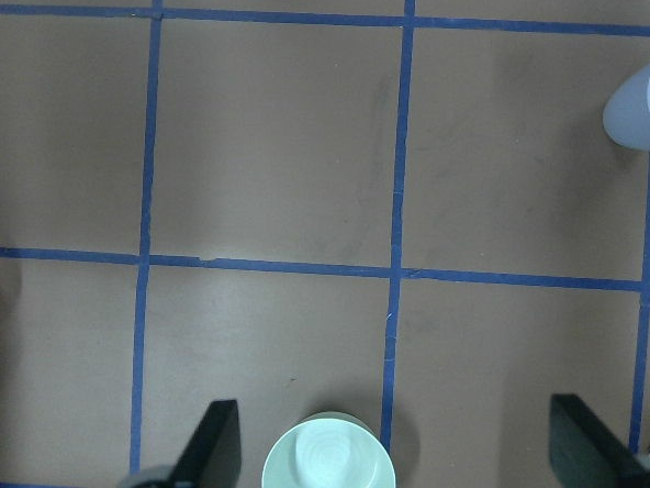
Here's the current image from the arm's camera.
What is the Euclidean distance from the gripper fingertips to the mint-green bowl at (328,456)?
=> I'd put it at 360 millimeters.
